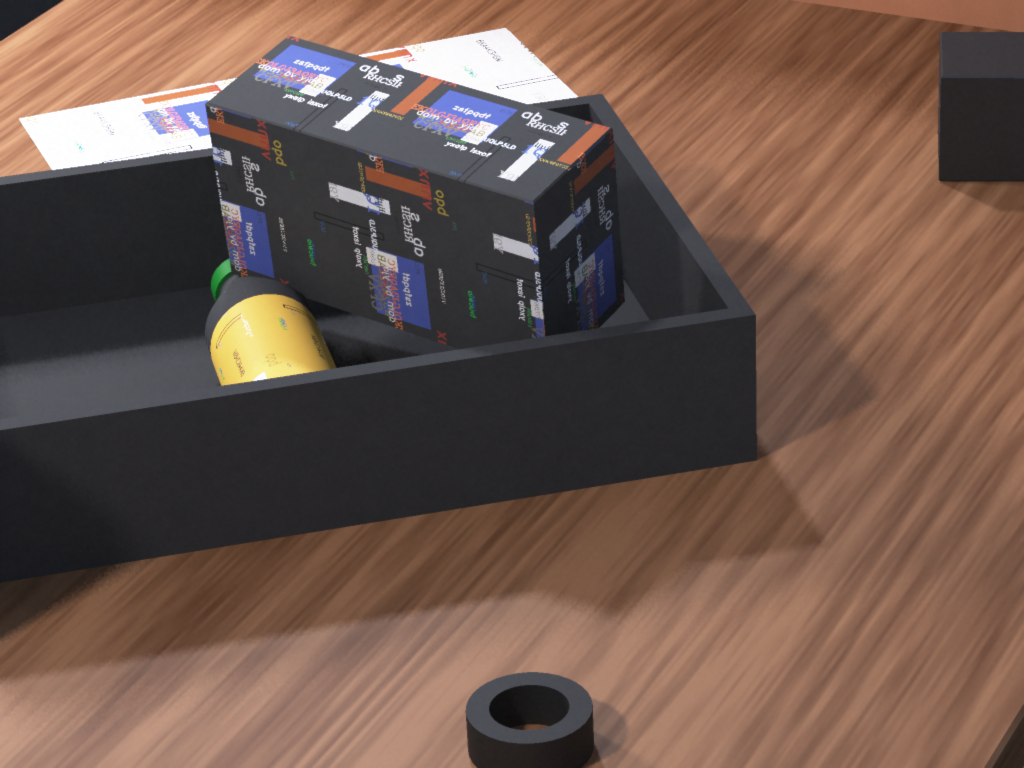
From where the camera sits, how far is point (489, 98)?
154.7 cm

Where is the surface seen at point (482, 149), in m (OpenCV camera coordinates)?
(-0.013, -0.106, 1.513)

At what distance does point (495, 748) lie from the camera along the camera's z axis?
1.310 m

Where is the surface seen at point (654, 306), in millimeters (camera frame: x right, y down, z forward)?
(70, -38, 1636)

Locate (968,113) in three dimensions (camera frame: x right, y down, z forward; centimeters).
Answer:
(24.0, -14.2, 176.2)

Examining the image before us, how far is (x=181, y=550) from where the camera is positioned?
147.8 cm

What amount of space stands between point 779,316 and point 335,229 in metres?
0.237

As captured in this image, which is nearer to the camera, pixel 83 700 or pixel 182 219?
pixel 83 700

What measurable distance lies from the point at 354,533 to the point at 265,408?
7.4 centimetres

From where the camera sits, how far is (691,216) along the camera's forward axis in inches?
69.21

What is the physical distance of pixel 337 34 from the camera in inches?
78.65

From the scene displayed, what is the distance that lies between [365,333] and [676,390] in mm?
210

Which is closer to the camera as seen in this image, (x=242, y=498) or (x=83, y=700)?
(x=83, y=700)

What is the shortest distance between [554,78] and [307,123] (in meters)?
0.405

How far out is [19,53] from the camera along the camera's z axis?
1.992m

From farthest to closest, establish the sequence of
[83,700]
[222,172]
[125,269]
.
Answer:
[125,269] > [222,172] > [83,700]

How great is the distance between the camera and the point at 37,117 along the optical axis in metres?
1.907

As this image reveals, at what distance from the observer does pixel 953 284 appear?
66.00 inches

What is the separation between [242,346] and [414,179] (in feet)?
0.373

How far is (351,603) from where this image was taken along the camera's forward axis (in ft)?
4.711

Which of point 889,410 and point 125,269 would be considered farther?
point 125,269

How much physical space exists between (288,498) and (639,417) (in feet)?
0.531

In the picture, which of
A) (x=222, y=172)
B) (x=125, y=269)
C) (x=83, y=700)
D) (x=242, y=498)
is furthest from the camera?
(x=125, y=269)
